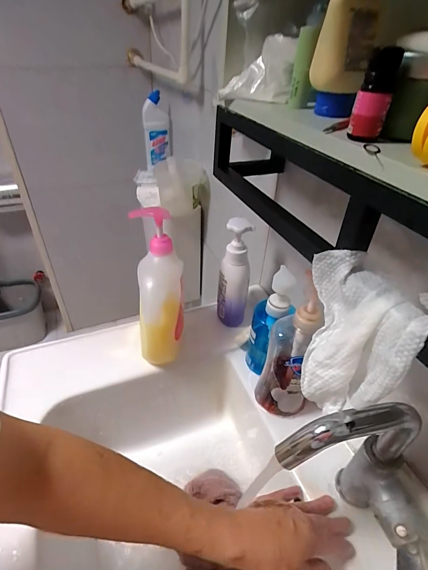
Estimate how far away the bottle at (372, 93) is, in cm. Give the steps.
Edges: (391, 46), (359, 141)
Real span ≈ 7.4 cm
Span in the image = √((391 - 359)² + (141 - 46)²) = 100 px
Focal length ≈ 320 px
Distance from the camera = focal length · real span / span in the image = 320 · 7.4 / 100 = 23.7 cm
